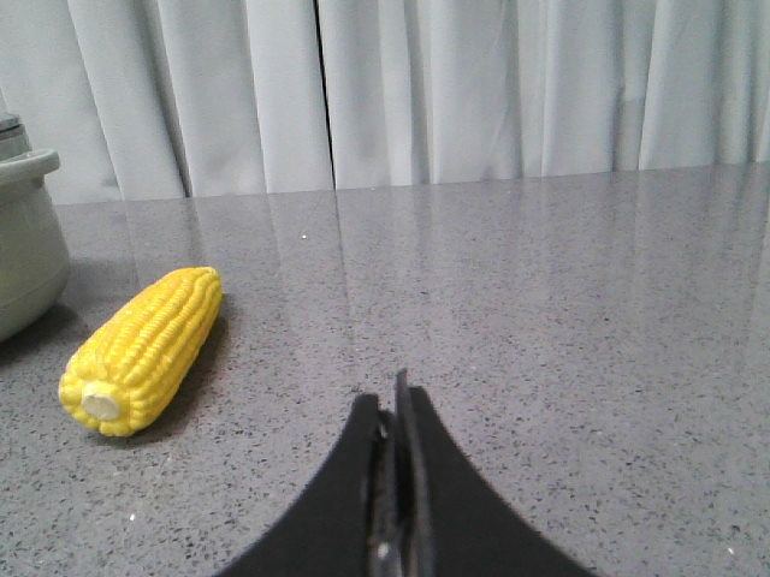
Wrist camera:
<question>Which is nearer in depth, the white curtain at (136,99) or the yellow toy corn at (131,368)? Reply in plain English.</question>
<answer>Of the white curtain at (136,99) and the yellow toy corn at (131,368), nearest the camera position is the yellow toy corn.</answer>
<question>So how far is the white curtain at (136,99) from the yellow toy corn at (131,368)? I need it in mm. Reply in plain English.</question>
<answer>Measured in 3D, the distance from the white curtain at (136,99) to the yellow toy corn at (131,368) is 556 mm.</answer>
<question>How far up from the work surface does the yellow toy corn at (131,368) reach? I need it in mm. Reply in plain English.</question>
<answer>In this pose, the height of the yellow toy corn at (131,368) is 48 mm.</answer>
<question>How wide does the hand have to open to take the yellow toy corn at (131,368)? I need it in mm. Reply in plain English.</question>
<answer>Width-wise, the yellow toy corn at (131,368) comes in at 50 mm.</answer>
